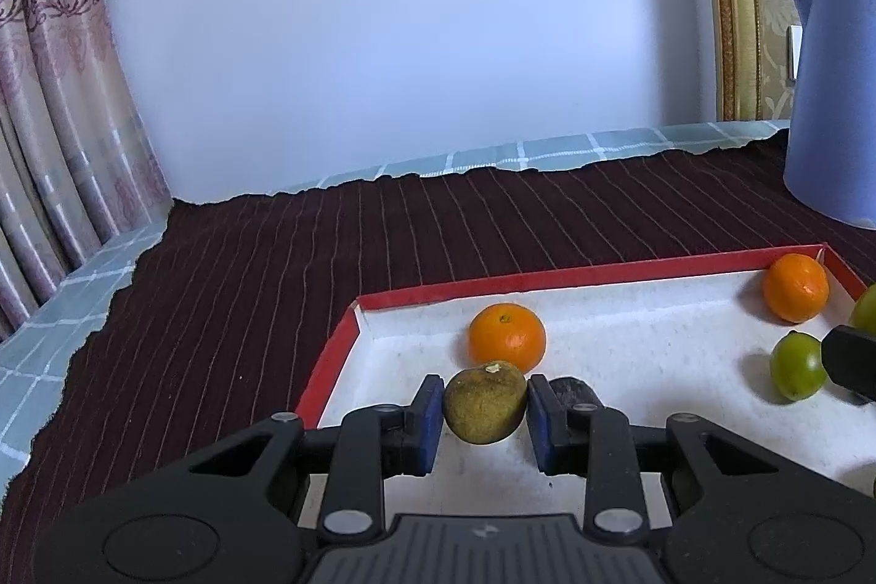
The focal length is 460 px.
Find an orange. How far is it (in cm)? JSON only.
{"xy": [507, 331], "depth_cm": 23.3}
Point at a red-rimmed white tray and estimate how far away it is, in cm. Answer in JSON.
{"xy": [668, 337], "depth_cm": 24.8}
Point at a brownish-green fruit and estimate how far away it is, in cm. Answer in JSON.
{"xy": [483, 403], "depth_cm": 13.3}
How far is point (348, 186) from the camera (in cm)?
52.4
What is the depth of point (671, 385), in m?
0.22
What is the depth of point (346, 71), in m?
0.75
